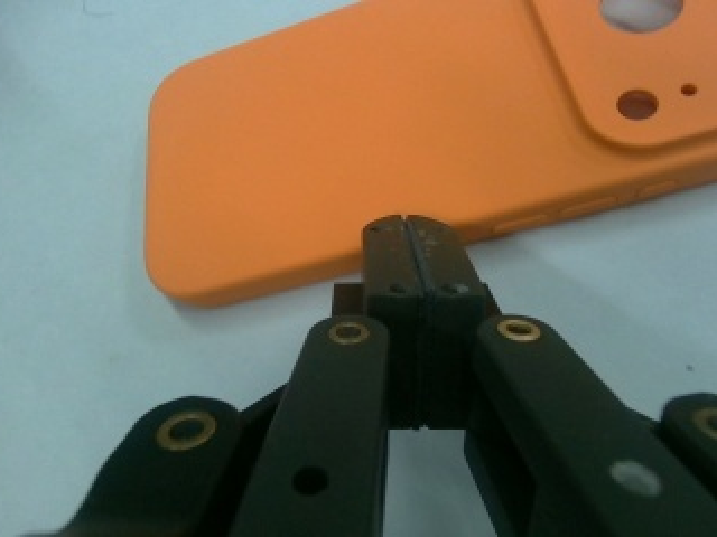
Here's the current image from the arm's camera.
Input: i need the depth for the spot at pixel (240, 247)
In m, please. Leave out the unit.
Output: 0.116
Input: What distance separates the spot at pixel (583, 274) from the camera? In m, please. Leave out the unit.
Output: 0.103
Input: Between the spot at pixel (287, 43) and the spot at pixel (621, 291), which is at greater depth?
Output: spot at pixel (287, 43)
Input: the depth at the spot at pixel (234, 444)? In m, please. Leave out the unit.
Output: 0.056
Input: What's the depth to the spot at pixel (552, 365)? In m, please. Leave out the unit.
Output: 0.063
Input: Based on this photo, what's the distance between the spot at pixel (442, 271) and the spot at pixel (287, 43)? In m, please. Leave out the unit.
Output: 0.091
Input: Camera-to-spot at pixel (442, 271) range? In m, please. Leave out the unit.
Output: 0.078
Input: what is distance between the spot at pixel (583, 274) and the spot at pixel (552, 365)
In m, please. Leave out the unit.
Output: 0.047
